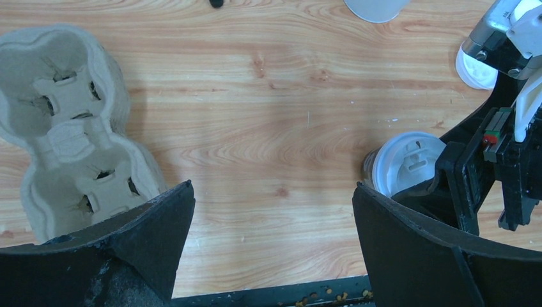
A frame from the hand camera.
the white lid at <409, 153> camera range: 11.1 inches
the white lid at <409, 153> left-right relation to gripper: right
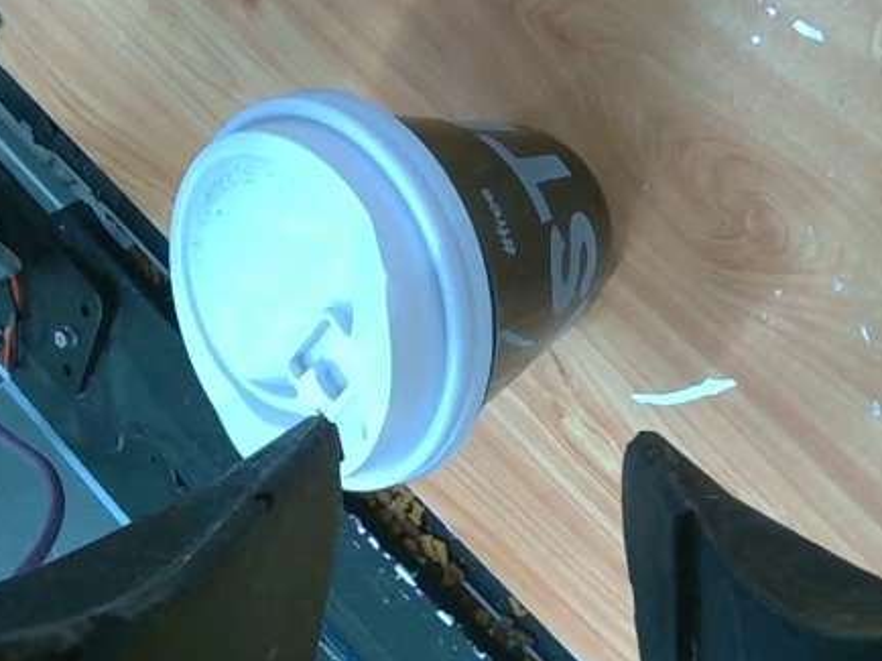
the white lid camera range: 7.1 inches
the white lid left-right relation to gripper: left
